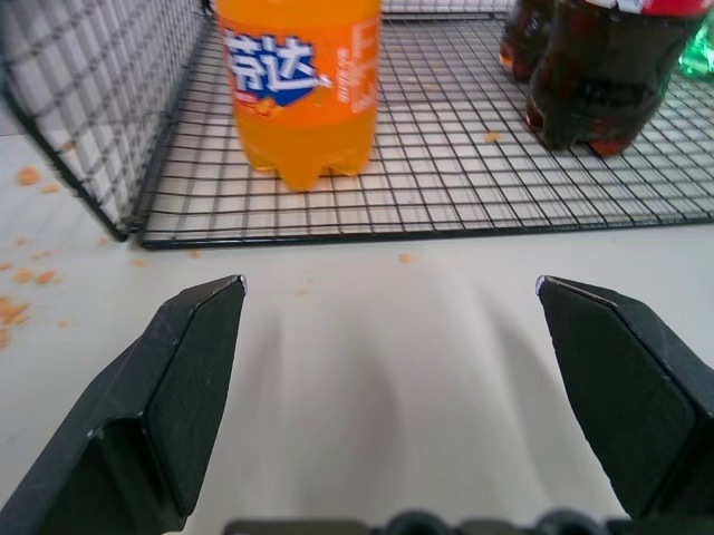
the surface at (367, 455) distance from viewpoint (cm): 11.7
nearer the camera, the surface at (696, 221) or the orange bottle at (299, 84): orange bottle at (299, 84)
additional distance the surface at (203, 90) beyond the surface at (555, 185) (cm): 5.2
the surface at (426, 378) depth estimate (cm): 13.5
